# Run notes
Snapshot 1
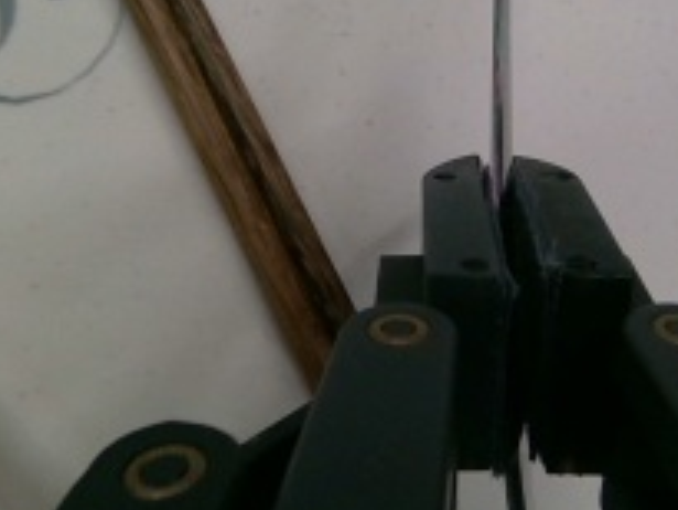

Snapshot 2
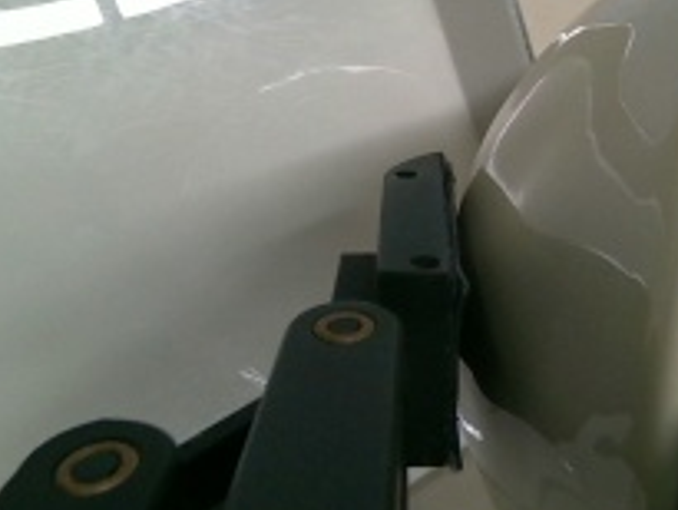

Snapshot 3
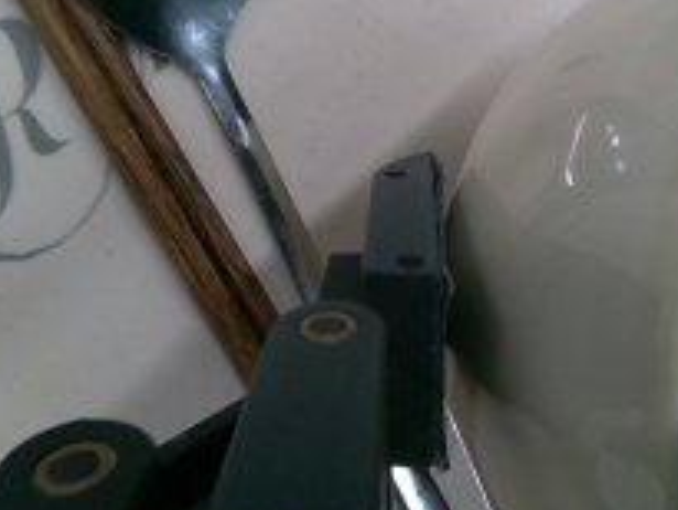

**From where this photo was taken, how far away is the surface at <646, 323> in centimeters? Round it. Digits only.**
7

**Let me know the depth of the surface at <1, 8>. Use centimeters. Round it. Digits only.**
11

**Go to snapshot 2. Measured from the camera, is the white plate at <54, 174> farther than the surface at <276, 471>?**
Yes.

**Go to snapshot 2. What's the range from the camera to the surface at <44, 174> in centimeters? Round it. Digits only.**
13

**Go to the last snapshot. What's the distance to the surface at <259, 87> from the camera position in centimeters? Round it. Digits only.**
13

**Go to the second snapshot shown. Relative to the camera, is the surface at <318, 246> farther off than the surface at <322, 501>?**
Yes.

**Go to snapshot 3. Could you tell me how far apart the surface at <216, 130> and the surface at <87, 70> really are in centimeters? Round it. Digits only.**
2

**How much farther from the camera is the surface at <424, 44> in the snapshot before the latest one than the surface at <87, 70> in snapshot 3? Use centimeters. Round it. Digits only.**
4

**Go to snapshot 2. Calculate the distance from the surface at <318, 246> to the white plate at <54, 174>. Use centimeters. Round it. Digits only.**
5

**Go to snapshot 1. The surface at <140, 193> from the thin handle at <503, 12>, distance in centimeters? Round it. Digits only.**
7

